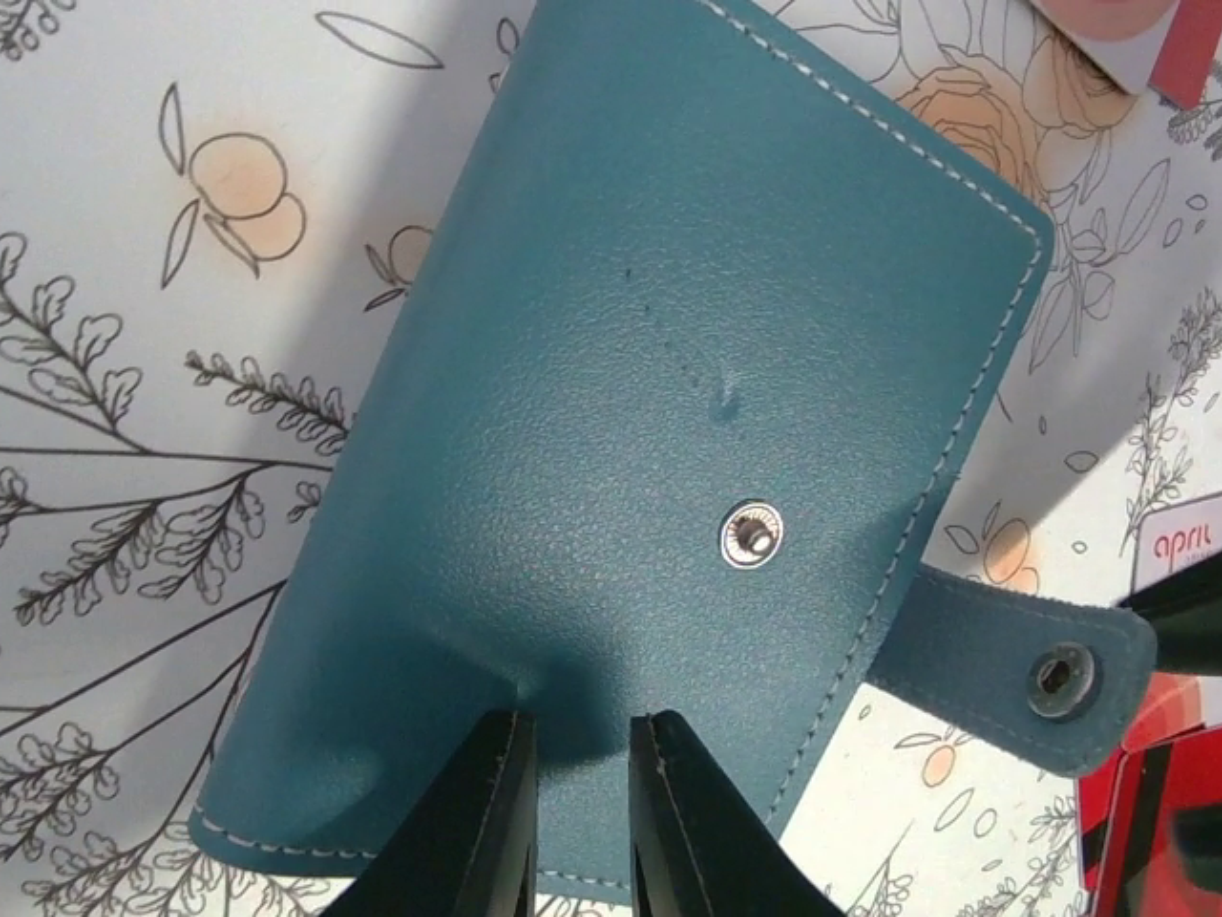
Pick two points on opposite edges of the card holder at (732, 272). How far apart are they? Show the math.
Physical size ~ 9.0 cm
Edges: (373, 383), (1135, 704)
Size in the image = sqrt((1135 - 373)**2 + (704 - 383)**2) = 827 px
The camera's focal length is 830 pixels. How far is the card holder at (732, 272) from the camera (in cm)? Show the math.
Depth = focal length * physical size / size in the image = 830 * 9.0 / 827 = 9.0 cm
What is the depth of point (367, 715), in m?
0.09
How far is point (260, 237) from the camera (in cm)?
8.9
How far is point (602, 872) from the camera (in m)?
0.10
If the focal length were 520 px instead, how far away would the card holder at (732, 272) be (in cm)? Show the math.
Depth = focal length * physical size / size in the image = 520 * 9.0 / 827 = 5.7 cm
